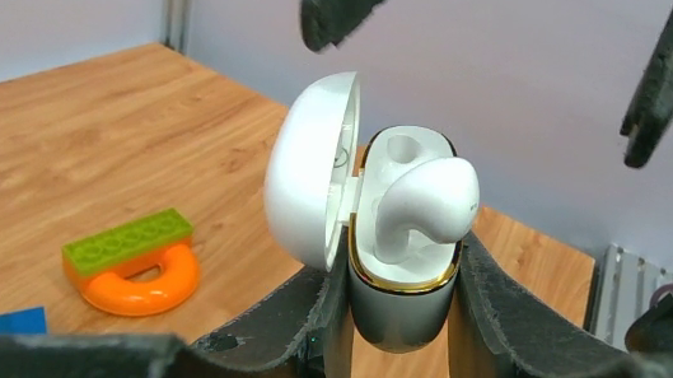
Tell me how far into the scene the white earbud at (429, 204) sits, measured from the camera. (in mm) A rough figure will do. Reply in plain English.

About 90mm.

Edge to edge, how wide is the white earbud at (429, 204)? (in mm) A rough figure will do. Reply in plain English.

Just about 13mm.

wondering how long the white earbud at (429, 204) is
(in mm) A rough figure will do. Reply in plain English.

Looks like 20mm.

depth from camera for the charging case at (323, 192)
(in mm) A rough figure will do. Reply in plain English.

Roughly 95mm.

